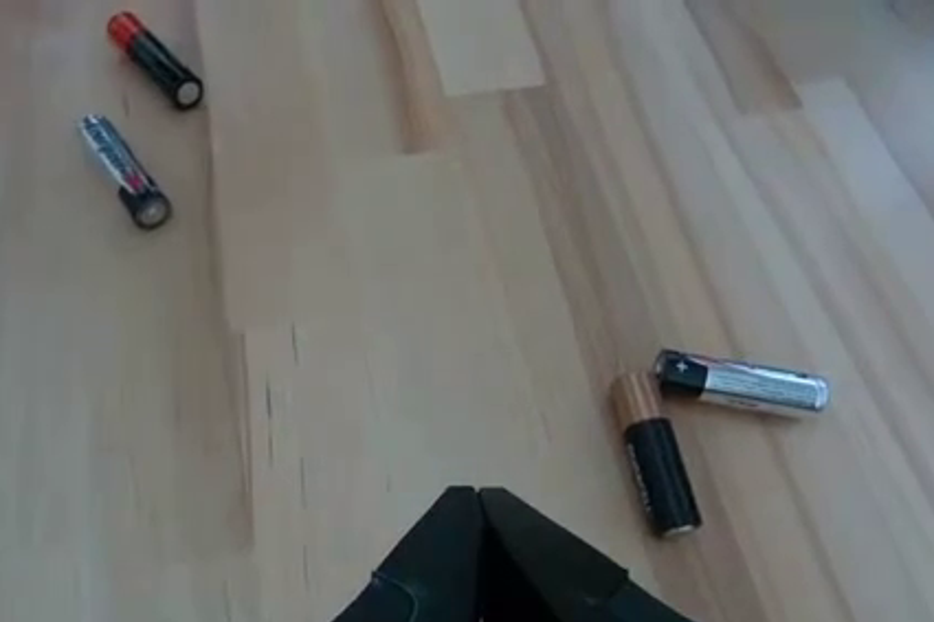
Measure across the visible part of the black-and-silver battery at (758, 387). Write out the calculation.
True span ≈ 5.2 cm
Endpoints: (653, 370), (826, 399)
Span in the image = √((826 - 653)² + (399 - 370)²) = 175 px
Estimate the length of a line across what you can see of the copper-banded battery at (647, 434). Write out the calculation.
True span ≈ 4.9 cm
Endpoints: (627, 374), (680, 533)
Span in the image = √((680 - 627)² + (533 - 374)²) = 168 px
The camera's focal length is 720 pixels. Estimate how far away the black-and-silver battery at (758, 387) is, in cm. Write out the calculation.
Distance from the camera = focal length · true span / span in the image = 720 · 5.2 / 175 = 21.4 cm
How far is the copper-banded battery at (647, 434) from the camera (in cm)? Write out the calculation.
Distance from the camera = focal length · true span / span in the image = 720 · 4.9 / 168 = 21.0 cm
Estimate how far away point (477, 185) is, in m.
0.258
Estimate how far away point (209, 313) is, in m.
0.234
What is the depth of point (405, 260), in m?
0.243
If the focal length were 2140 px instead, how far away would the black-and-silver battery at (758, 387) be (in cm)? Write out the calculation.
Distance from the camera = focal length · true span / span in the image = 2140 · 5.2 / 175 = 63.6 cm
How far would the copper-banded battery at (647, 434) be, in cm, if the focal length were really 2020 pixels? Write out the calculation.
Distance from the camera = focal length · true span / span in the image = 2020 · 4.9 / 168 = 58.9 cm
